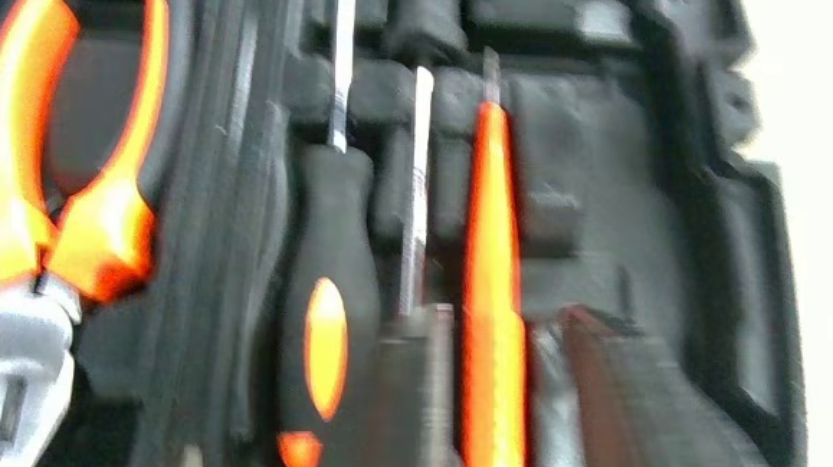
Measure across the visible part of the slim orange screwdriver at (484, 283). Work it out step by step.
Physical size ~ 1.4 cm
Edges: (465, 283), (518, 283)
Size in pixels = 518 - 465 = 53 px
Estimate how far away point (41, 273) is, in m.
0.12
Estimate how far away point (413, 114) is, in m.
0.15
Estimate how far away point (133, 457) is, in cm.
11.3
